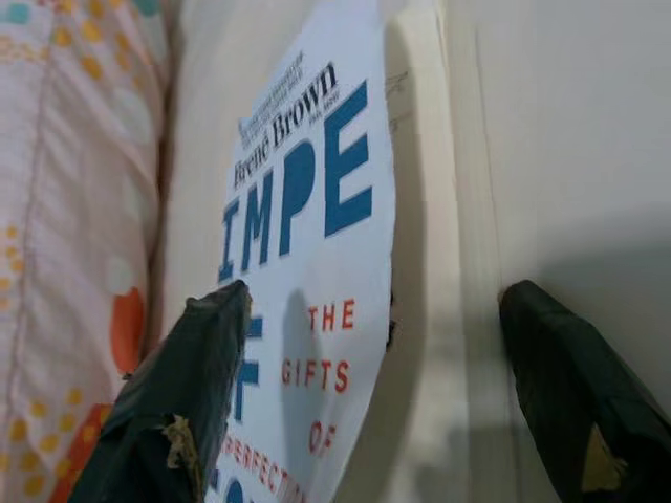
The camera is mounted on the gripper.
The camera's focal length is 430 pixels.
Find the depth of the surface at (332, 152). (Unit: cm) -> 12.9 centimeters
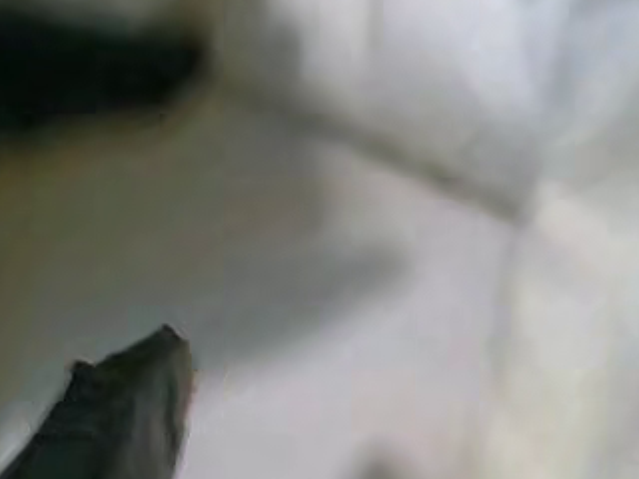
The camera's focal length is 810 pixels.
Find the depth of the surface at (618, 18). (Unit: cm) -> 17.6 centimeters
